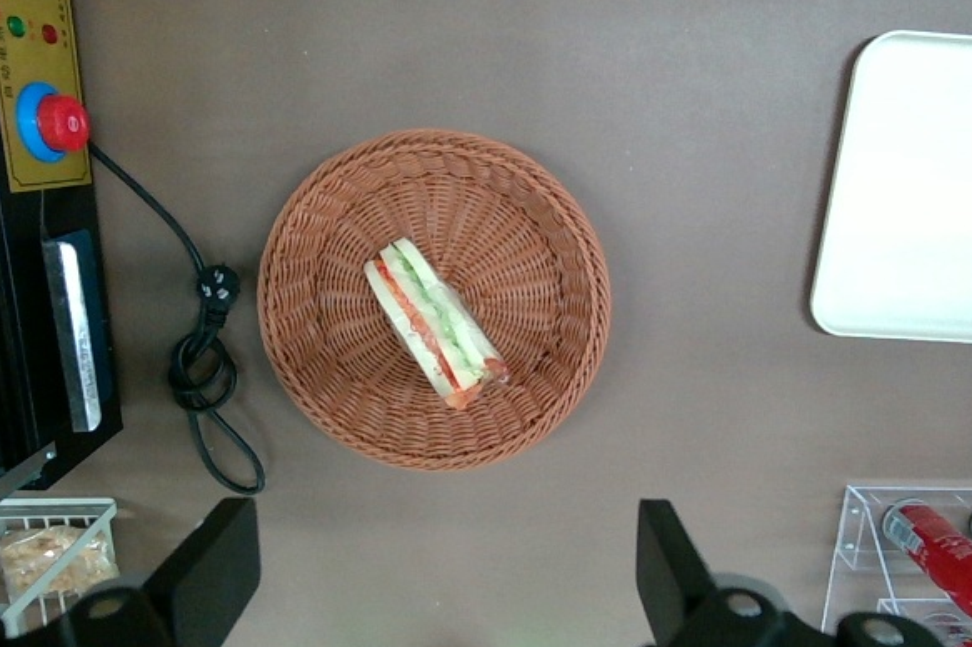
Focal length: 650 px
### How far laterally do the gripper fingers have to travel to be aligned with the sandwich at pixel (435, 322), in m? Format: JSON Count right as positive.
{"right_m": -0.037}

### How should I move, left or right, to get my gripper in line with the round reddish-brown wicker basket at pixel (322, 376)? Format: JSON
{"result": "left"}

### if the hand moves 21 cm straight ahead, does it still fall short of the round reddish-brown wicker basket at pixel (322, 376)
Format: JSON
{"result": true}

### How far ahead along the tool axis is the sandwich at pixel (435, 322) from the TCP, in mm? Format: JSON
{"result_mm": 342}

